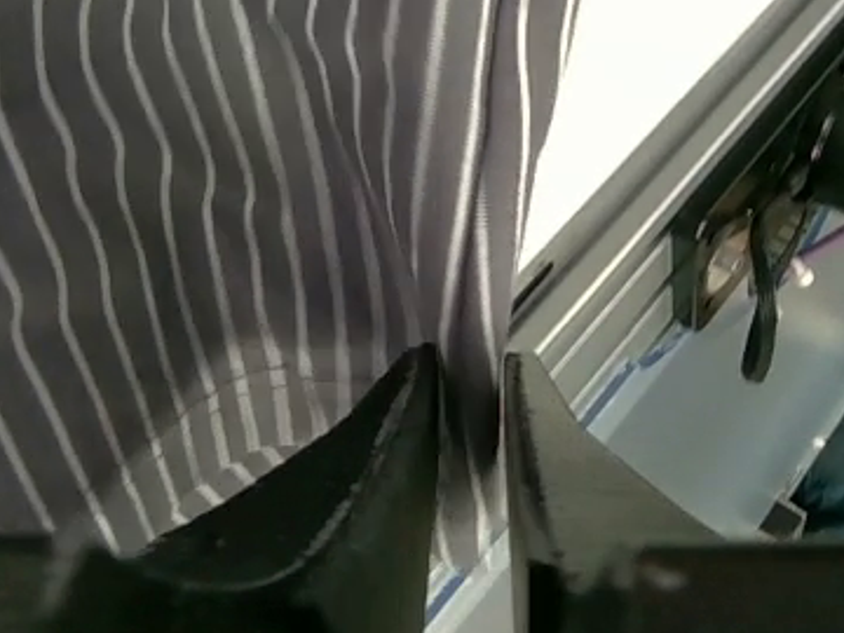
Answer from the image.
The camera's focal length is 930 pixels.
- How much more must the gripper move forward for its fingers to be level with the striped cloth near (184, 109)?
- 2.3cm
- Sideways, where's the striped cloth near (184, 109) compared to the fingertips?
- left: 4.4cm
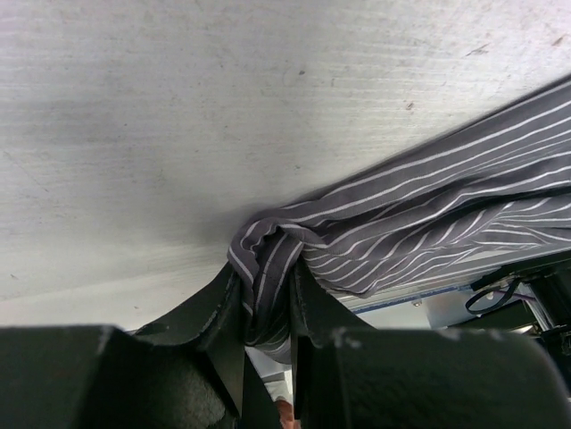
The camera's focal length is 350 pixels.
- How much more must the gripper move forward for its fingers to be level with the underwear near (428, 206)?
- 1.4cm
- Sideways, where's the underwear near (428, 206) compared to the fingertips?
- right: 6.4cm
